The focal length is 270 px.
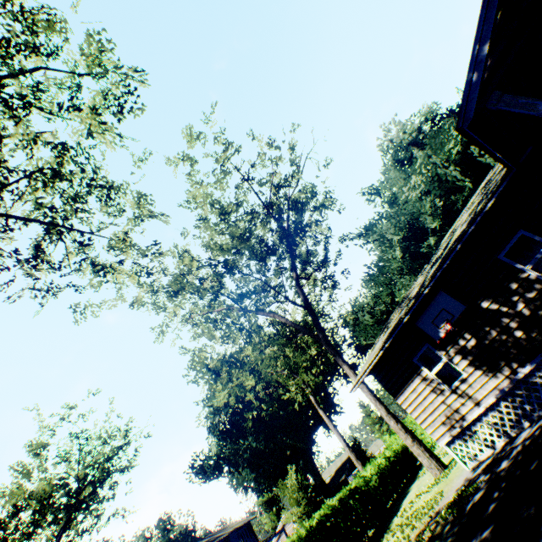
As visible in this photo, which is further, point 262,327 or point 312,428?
point 312,428

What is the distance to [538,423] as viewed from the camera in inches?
315

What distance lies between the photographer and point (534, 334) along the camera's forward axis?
8312 millimetres

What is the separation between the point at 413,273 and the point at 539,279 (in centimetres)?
2340

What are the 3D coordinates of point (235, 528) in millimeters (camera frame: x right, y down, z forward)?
(-5126, 36604, 38594)

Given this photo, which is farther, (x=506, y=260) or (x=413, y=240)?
(x=413, y=240)

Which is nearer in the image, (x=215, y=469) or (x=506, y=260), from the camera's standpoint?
(x=506, y=260)

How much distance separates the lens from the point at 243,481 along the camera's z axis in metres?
45.1

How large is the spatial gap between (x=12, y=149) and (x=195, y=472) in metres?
46.9

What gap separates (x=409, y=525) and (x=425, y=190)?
2996 centimetres

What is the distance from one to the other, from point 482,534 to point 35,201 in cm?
1700

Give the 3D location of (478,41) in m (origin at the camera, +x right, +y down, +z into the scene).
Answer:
(3.46, -3.82, 4.50)

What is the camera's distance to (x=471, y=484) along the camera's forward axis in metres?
8.02

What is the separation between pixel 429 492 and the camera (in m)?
11.9

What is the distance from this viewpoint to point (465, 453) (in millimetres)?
10047

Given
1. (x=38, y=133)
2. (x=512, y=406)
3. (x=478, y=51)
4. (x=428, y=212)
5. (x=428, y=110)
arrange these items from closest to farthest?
(x=478, y=51)
(x=38, y=133)
(x=512, y=406)
(x=428, y=212)
(x=428, y=110)

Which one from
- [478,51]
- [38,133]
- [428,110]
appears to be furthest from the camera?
[428,110]

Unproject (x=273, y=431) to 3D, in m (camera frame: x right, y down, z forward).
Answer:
(0.33, 24.69, 41.69)

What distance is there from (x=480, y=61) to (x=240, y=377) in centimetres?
3829

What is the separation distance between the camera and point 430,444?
23.0m

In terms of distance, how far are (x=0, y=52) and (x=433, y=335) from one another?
19.0 meters

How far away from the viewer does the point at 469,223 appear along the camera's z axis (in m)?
8.41

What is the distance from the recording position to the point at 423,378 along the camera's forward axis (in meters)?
10.9
